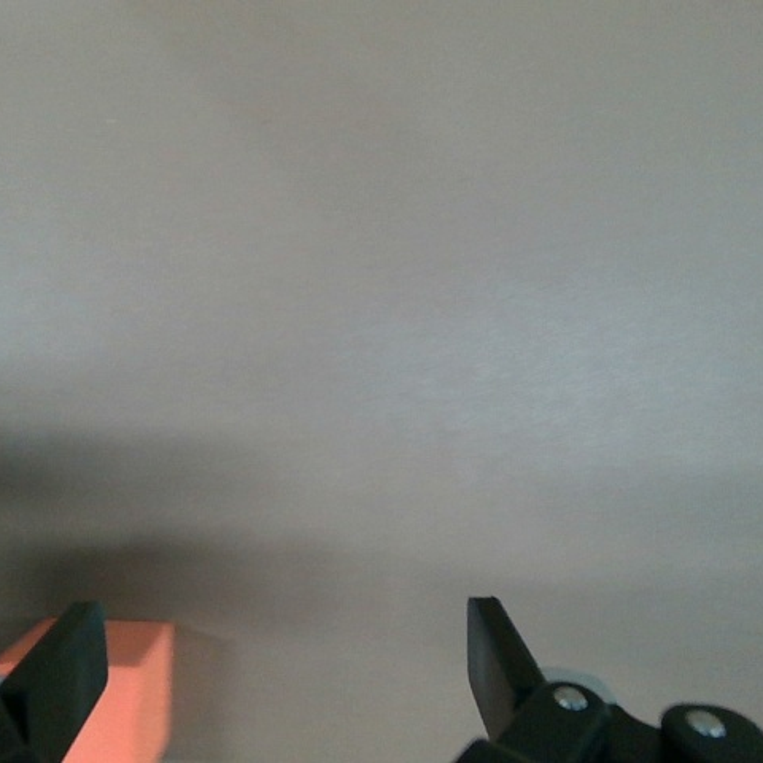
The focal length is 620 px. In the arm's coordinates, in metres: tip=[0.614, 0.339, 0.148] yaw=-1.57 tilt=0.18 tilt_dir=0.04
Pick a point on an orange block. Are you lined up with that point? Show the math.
Orange block: at (124, 730)
Spot straight below the gripper: (306, 520)
Error right in the image ≈ -0.073 m
Error up in the image ≈ -0.075 m
Image right, in the arm's axes = (cos(yaw), sin(yaw)) = (cos(-1.57), sin(-1.57)) = (0.001, -1.000)
Image up, in the arm's axes = (-sin(yaw), cos(yaw)) = (1.000, 0.001)
Move = error right · image right + error up · image up = -0.073 · (0.001, -1.000) + (-0.075) · (1.000, 0.001) = (-0.075, 0.073) m
New position = tip + move = (0.614, 0.339) + (-0.075, 0.073) = (0.539, 0.412) m
Distance to move = √((-0.075)² + 0.073²) = 0.105 m
Lined up (within 0.02 m)? 0.105 ≥ 0.02, so no
